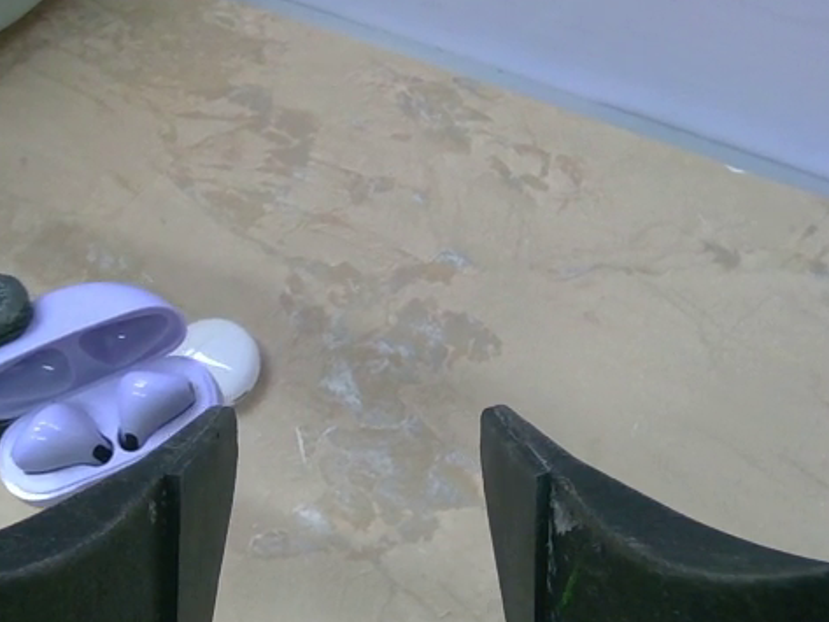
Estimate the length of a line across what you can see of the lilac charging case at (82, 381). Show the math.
Physical size ≈ 4.2 cm
Opposite edges: (13, 418), (185, 328)
Size in pixels = √((185 - 13)² + (418 - 328)²) = 194 px
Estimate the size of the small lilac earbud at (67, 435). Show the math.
Physical size ≈ 1.7 cm
Opposite edges: (14, 442), (98, 431)
Size in pixels = √((98 - 14)² + (442 - 431)²) = 85 px
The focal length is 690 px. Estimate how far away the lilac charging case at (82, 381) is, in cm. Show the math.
Depth = focal length × physical size / size in pixels = 690 × 4.2 / 194 = 14.9 cm
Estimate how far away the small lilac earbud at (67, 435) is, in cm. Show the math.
Depth = focal length × physical size / size in pixels = 690 × 1.7 / 85 = 13.8 cm
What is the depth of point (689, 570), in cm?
6.0
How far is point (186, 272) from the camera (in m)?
0.40
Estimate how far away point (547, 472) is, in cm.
10.4
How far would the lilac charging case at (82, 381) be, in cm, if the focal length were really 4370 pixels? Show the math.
Depth = focal length × physical size / size in pixels = 4370 × 4.2 / 194 = 94.6 cm
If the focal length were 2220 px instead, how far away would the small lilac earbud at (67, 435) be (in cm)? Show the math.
Depth = focal length × physical size / size in pixels = 2220 × 1.7 / 85 = 44.4 cm
